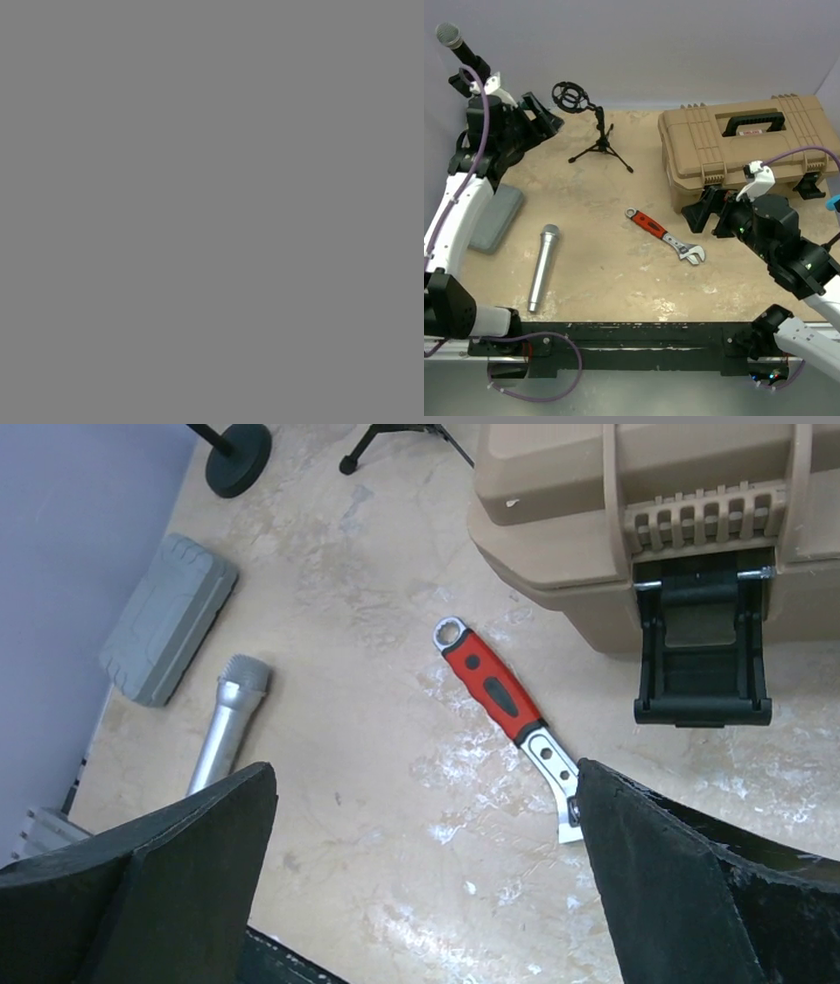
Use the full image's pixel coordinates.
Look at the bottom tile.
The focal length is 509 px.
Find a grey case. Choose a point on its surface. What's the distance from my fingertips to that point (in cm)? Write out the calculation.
Where the fingertips would meet: pixel (420, 800), depth ≈ 14.8 cm
Grey case: pixel (169, 616), depth ≈ 58.6 cm
Ahead = object depth - fingertip depth = 58.6 - 14.8 = 43.8 cm
Right of the fingertips ≈ -29.9 cm
Down from the fingertips ≈ -13.5 cm
Total distance = √(ahead² + right² + down²) = √(43.8² + (-29.9)² + (-13.5)²) = 54.7 cm
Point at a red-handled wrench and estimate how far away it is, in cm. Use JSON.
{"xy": [507, 705], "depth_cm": 39.0}
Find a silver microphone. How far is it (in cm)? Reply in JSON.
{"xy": [225, 722], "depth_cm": 51.6}
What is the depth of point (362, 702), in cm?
47.9
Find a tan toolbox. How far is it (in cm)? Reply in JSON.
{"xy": [670, 505], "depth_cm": 18.0}
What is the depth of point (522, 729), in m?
0.38
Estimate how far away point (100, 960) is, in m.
0.07
